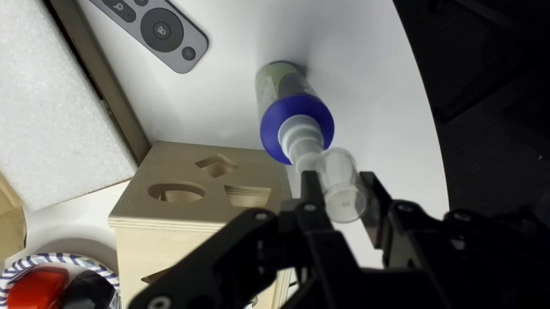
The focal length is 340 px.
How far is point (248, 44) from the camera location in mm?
329

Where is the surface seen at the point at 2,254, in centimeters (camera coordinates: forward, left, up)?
(32.1, 26.1, -9.6)

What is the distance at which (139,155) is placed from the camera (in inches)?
13.05

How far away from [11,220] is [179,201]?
0.594ft

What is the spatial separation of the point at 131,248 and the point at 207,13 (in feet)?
0.711

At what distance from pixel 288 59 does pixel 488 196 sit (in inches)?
53.59

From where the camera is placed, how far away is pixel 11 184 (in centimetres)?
31.2

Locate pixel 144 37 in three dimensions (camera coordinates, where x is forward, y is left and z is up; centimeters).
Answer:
(31.3, 12.2, 10.9)

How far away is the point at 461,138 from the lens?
1.241 m

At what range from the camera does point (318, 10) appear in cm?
32.2

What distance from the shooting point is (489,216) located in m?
1.411

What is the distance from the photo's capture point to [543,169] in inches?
52.18

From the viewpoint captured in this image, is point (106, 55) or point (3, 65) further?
point (106, 55)

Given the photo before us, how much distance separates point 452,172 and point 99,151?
1310 millimetres

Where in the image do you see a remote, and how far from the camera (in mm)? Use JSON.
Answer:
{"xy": [161, 29], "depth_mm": 311}

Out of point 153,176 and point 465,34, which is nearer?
point 153,176

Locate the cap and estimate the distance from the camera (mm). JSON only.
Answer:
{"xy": [345, 191], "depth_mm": 149}

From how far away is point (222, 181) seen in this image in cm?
30.0

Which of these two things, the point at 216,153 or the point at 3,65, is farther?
the point at 216,153
